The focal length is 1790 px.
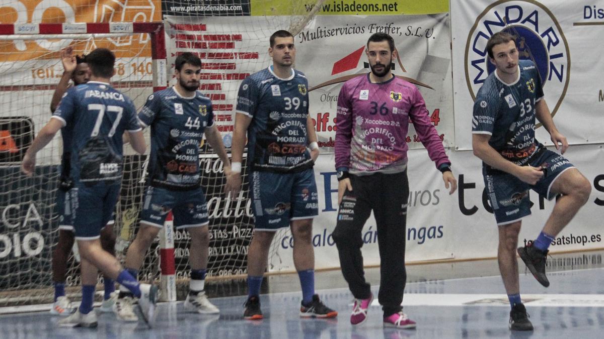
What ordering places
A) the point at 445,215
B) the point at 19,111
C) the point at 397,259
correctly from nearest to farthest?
the point at 397,259 → the point at 19,111 → the point at 445,215

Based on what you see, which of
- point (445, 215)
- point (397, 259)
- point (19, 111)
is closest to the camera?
point (397, 259)

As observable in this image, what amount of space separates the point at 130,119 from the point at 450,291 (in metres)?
4.16

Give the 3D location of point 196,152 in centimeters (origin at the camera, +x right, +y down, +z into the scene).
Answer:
(-82, -13, 1388)

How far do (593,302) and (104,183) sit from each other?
159 inches

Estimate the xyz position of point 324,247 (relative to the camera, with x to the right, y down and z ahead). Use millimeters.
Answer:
(244, 830, 19016)

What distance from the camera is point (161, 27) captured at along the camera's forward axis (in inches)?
600

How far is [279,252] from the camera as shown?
18.7m

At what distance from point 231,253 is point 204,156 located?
111cm

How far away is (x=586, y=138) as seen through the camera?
2087 centimetres

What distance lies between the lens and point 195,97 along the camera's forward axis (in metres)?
13.9

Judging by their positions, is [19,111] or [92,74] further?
[19,111]

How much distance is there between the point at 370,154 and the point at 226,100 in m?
5.87

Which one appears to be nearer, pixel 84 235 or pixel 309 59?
pixel 84 235

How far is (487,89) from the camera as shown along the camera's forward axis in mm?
11898

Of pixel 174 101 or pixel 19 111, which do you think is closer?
pixel 174 101

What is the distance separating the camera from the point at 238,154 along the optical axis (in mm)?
13187

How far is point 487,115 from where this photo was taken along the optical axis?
11.7 metres

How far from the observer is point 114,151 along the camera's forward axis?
1264 cm

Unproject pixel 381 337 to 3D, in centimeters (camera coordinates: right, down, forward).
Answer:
(51, 109, 1152)

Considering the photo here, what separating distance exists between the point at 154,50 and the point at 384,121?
378 centimetres

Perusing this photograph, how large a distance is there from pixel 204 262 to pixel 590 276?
4260 mm

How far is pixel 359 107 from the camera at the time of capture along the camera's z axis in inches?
481
